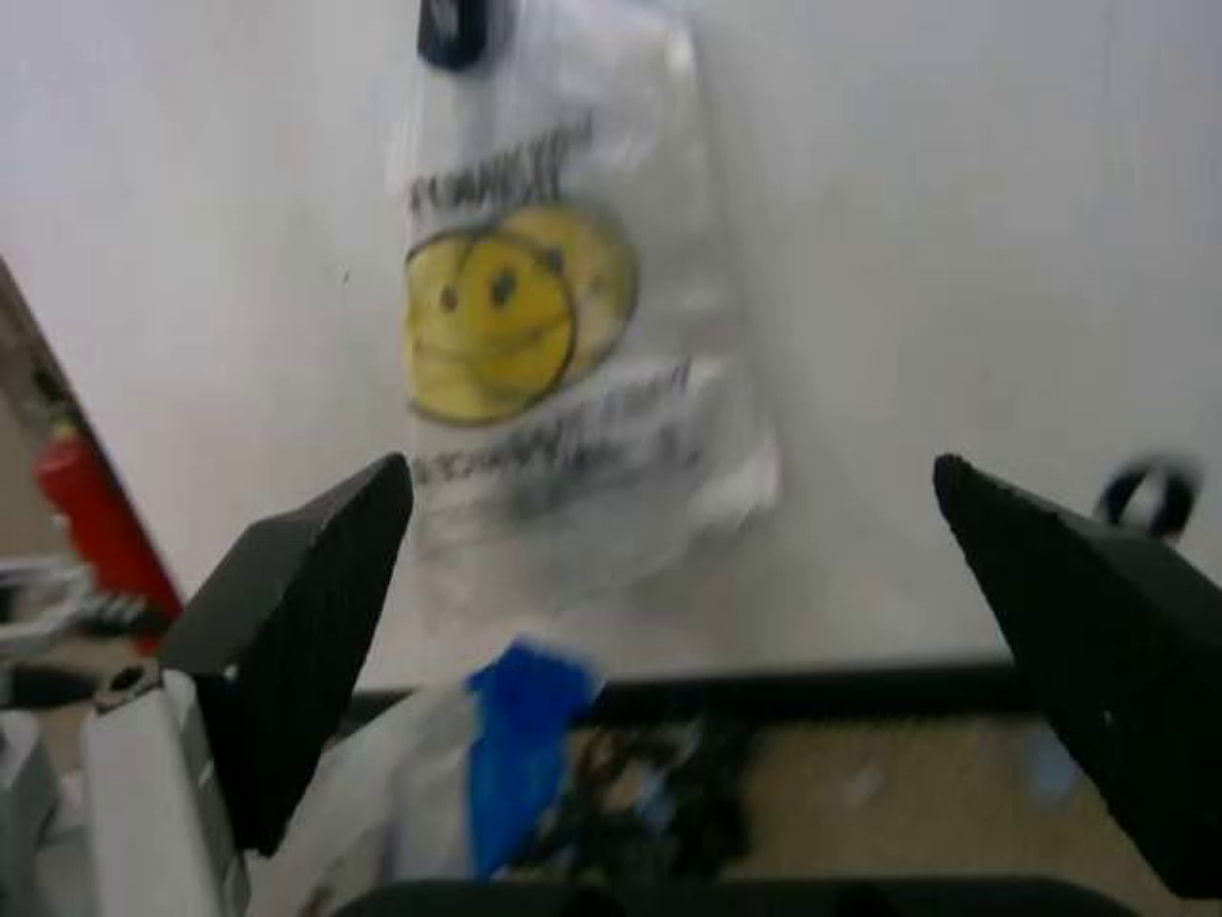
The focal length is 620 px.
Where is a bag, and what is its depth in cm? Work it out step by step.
Pixel: (587, 430)
Endpoints: (407, 309), (734, 294)
Size in pixels = √((734 - 407)² + (309 - 294)²) = 327 px
Physical size ≈ 24.7 cm
Depth = focal length × physical size / size in pixels = 620 × 24.7 / 327 = 46.8 cm
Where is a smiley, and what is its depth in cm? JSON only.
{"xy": [583, 243], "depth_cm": 48.4}
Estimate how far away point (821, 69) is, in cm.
42.1
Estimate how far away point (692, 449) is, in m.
0.505
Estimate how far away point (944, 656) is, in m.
0.538
